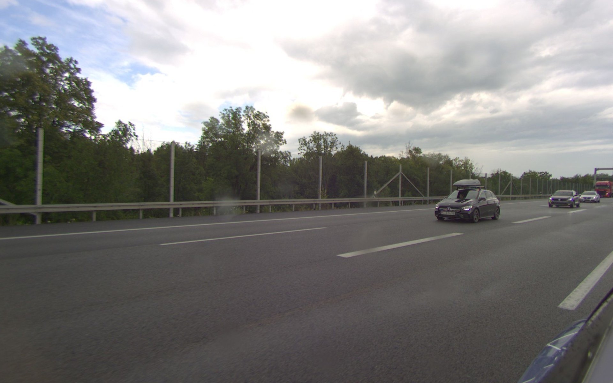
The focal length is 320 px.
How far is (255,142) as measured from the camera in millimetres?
45213

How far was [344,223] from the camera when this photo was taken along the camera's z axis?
13.4 metres

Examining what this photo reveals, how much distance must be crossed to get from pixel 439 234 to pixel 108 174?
33040 millimetres

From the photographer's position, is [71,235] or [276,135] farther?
[276,135]

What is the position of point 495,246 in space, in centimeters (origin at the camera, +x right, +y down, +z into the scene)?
(502, 146, 822)

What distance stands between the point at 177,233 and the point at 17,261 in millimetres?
4274

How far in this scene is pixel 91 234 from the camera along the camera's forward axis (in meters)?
9.92

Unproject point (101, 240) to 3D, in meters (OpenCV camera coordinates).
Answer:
(-5.53, 1.40, 8.71)

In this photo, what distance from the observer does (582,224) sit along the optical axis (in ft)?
44.2

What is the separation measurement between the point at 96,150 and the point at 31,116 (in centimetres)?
631

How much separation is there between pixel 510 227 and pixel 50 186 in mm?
32374

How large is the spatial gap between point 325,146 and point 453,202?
206 feet

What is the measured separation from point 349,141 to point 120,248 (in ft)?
194

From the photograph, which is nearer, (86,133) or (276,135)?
(86,133)

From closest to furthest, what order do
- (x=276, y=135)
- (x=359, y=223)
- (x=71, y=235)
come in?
(x=71, y=235), (x=359, y=223), (x=276, y=135)

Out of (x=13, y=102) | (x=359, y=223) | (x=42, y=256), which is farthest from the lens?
(x=13, y=102)

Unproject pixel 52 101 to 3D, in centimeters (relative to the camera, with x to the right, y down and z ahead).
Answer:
(-2507, -830, 3184)

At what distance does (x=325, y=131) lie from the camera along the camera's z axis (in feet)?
250

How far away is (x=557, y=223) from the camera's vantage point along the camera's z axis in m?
13.7

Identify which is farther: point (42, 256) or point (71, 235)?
point (71, 235)

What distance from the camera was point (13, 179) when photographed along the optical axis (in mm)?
28324

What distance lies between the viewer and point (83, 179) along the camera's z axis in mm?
31278

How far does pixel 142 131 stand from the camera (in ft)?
134
